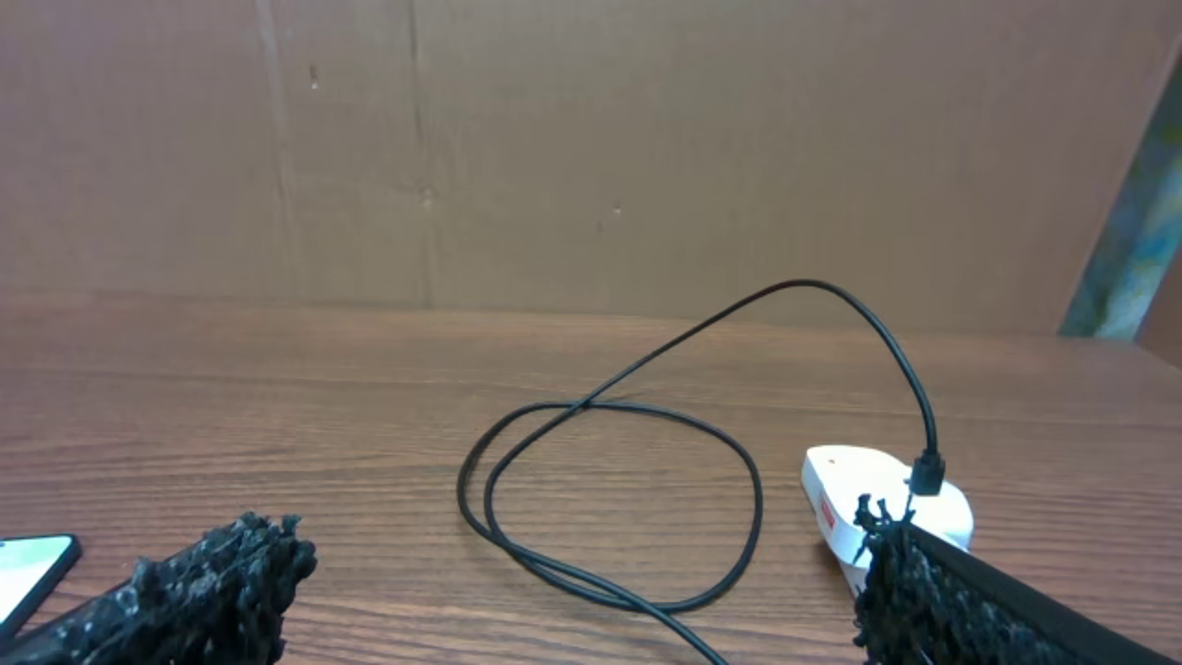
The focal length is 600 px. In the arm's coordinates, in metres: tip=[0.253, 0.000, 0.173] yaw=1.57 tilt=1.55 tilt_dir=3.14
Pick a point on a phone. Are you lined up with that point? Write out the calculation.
Phone: pixel (39, 556)
Going straight down, the gripper lands: below the picture
Error right in the picture: about -0.283 m
Error up in the picture: about 0.160 m
Picture right, in the arm's axes = (cos(yaw), sin(yaw)) = (cos(1.57), sin(1.57)) = (0.001, 1.000)
Picture up, in the arm's axes = (-sin(yaw), cos(yaw)) = (-1.000, 0.001)
Move = error right * picture right + error up * picture up = -0.283 * (0.001, 1.000) + 0.160 * (-1.000, 0.001) = (-0.160, -0.283) m
New position = tip + move = (0.253, 0.000) + (-0.160, -0.283) = (0.093, -0.283) m
Length of the move = sqrt((-0.160)^2 + (-0.283)^2) = 0.325 m
Lined up (within 0.02 m)? 0.325 >= 0.02, so no
